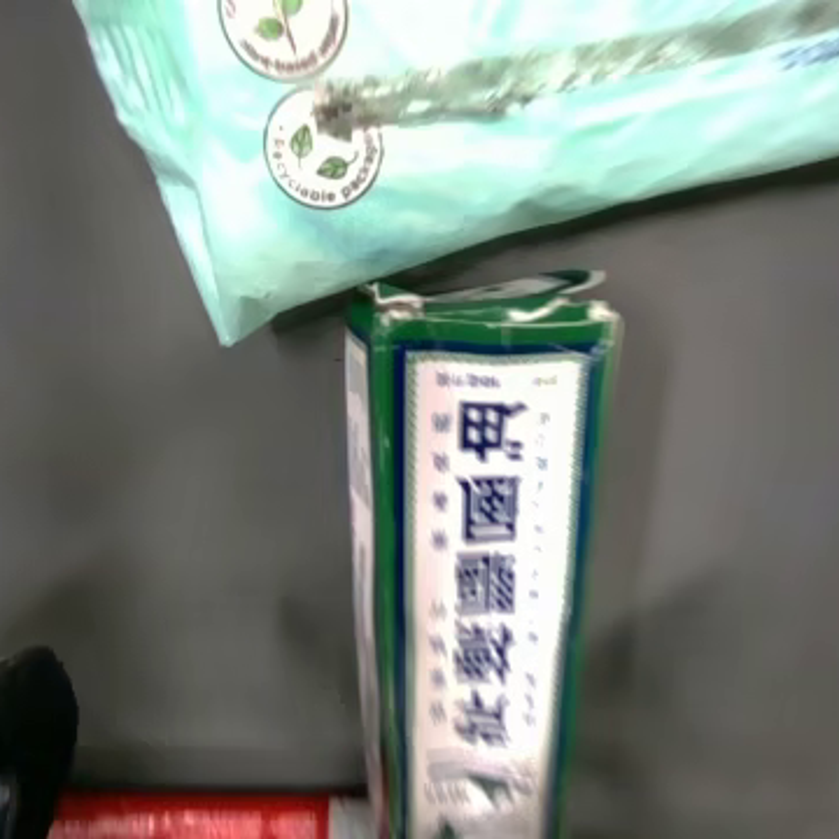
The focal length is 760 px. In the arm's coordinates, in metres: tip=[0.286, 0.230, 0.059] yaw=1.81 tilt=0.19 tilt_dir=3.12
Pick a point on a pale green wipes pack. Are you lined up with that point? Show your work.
Pale green wipes pack: pixel (367, 131)
Going straight down, the gripper lands at: (453, 621)
Gap right in the image ≈ -0.011 m
Gap up in the image ≈ 0.068 m
Image right, in the arm's axes = (cos(yaw), sin(yaw)) = (cos(1.81), sin(1.81)) = (-0.237, 0.972)
Image up, in the arm's axes = (-sin(yaw), cos(yaw)) = (-0.972, -0.237)
Move = gap right * image right + gap up * image up = -0.011 * (-0.237, 0.972) + 0.068 * (-0.972, -0.237) = (-0.063, -0.027) m
Goal = tip + move = (0.286, 0.230) + (-0.063, -0.027) = (0.223, 0.203) m
Distance to move = sqrt((-0.063)^2 + (-0.027)^2) = 0.069 m
Lined up (within 0.02 m)? 0.069 >= 0.02, so no
